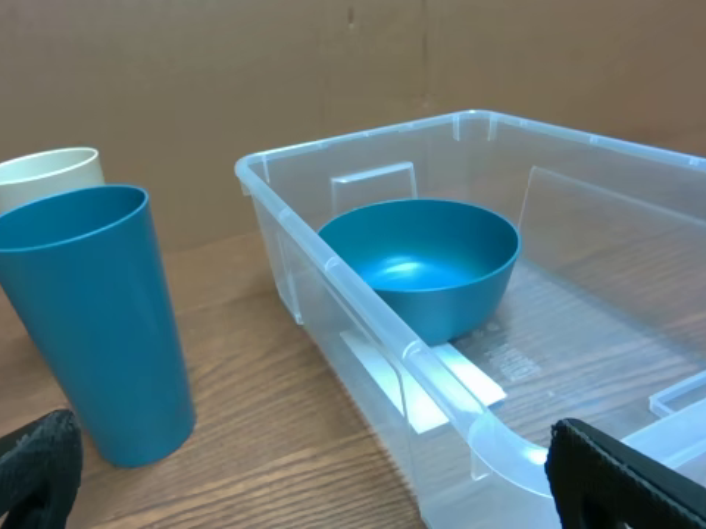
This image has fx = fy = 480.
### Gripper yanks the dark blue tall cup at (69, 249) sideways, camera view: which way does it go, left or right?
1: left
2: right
2

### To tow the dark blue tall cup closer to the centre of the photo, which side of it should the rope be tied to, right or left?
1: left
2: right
2

